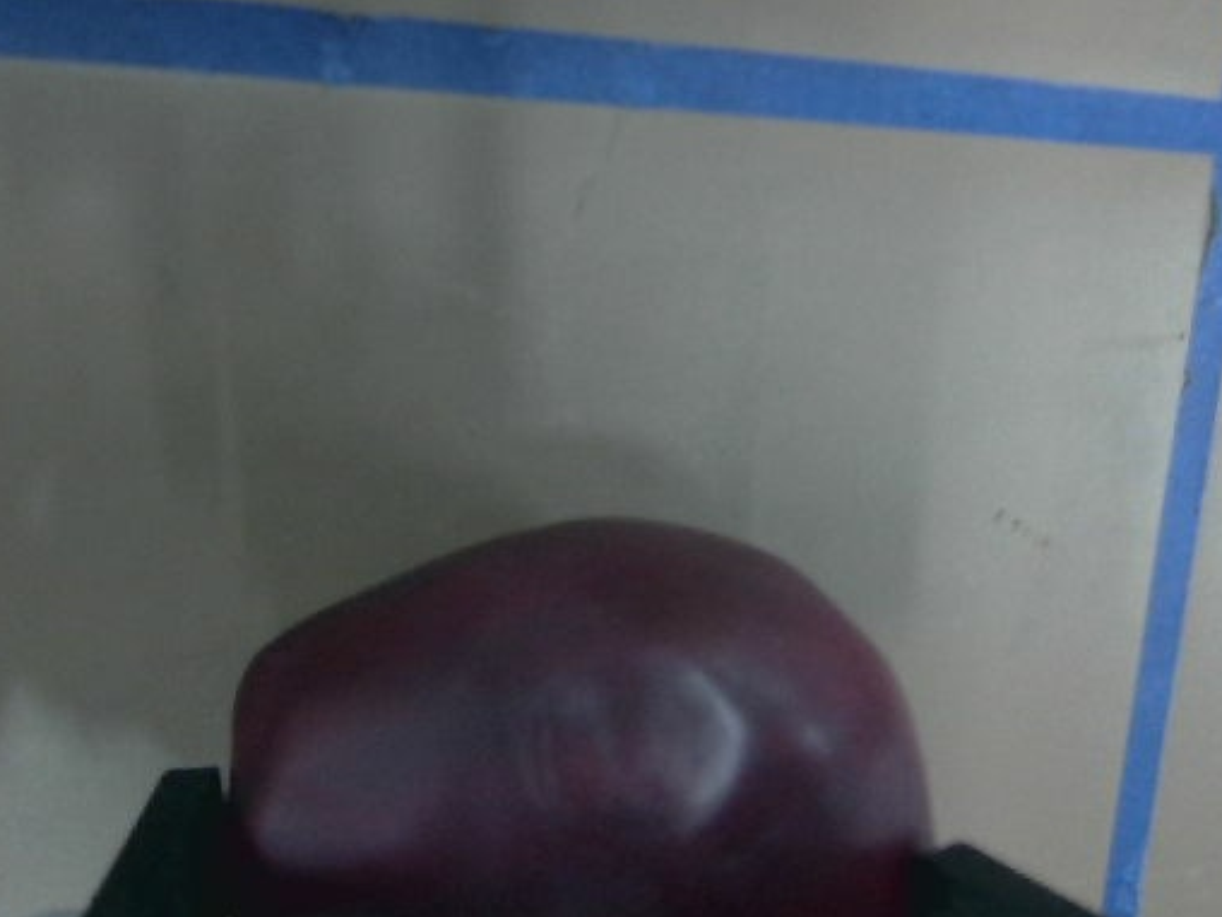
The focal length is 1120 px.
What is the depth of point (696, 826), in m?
0.139
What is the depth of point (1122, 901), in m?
0.233
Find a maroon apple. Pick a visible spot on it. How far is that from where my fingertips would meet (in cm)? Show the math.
Where the fingertips would meet: pixel (564, 787), depth ~ 16.0 cm
Maroon apple: pixel (597, 737), depth ~ 14.1 cm
Ahead = object depth - fingertip depth = 14.1 - 16.0 = -1.9 cm
Right of the fingertips ~ 0.3 cm
Down from the fingertips ~ -1.3 cm
Straight-line distance = sqrt(ahead**2 + right**2 + down**2) = sqrt((-1.9)**2 + 0.3**2 + (-1.3)**2) = 2.3 cm
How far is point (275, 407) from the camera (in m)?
0.162
